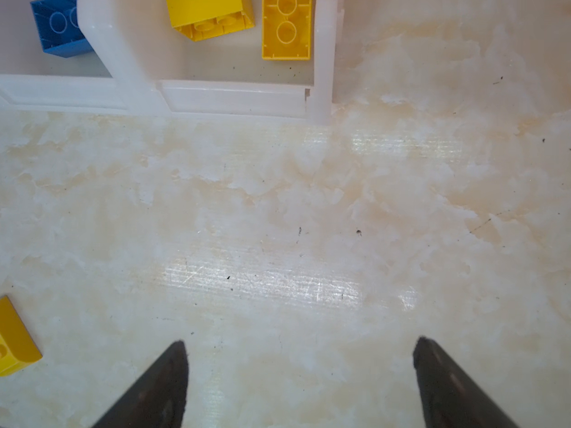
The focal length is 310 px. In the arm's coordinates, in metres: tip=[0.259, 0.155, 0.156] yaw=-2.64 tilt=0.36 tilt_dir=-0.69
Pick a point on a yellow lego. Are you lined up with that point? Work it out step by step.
Yellow lego: at (1, 340)
Where the gripper would land: (323, 226)
Offset right in the picture ≈ -0.279 m
Offset up in the picture ≈ -0.100 m
Picture right, in the arm's axes = (cos(yaw), sin(yaw)) = (cos(-2.64), sin(-2.64)) = (-0.877, -0.481)
Picture up, in the arm's axes = (-sin(yaw), cos(yaw)) = (0.481, -0.877)
Move = offset right × picture right + offset up × picture up = -0.279 × (-0.877, -0.481) + (-0.100) × (0.481, -0.877) = (0.197, 0.222) m
Target = tip + move = (0.259, 0.155) + (0.197, 0.222) = (0.456, 0.377) m
Length of the move = √(0.197² + 0.222²) = 0.297 m
Lined up (within 0.02 m)? 0.297 ≥ 0.02, so no
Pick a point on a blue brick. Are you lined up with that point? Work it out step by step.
Blue brick: at (56, 15)
Where the gripper would land: (323, 226)
Offset right in the picture ≈ -0.187 m
Offset up in the picture ≈ 0.142 m
Picture right, in the arm's axes = (cos(yaw), sin(yaw)) = (cos(-2.64), sin(-2.64)) = (-0.877, -0.481)
Picture up, in the arm's axes = (-sin(yaw), cos(yaw)) = (0.481, -0.877)
Move = offset right × picture right + offset up × picture up = -0.187 × (-0.877, -0.481) + 0.142 × (0.481, -0.877) = (0.232, -0.035) m
Target = tip + move = (0.259, 0.155) + (0.232, -0.035) = (0.491, 0.120) m
Length of the move = √(0.232² + (-0.035)²) = 0.235 m
Lined up (within 0.02 m)? 0.235 ≥ 0.02, so no
